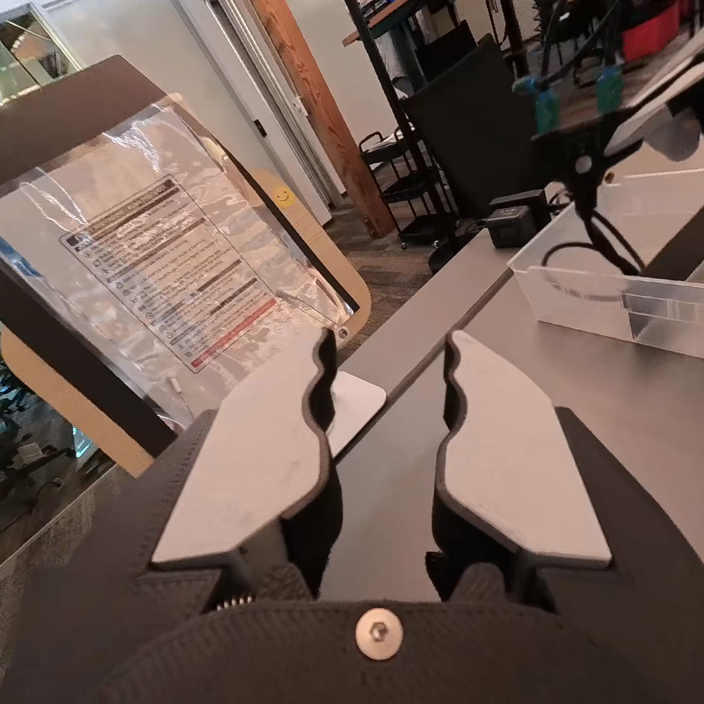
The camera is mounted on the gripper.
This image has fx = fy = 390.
distance from camera to the spot at <168, 464> (centimetres)	8.1
depth order the spot at <132, 370> vs the spot at <469, 385> - farther	spot at <132, 370>
the spot at <34, 21> camera distance (centimetres)	309.2
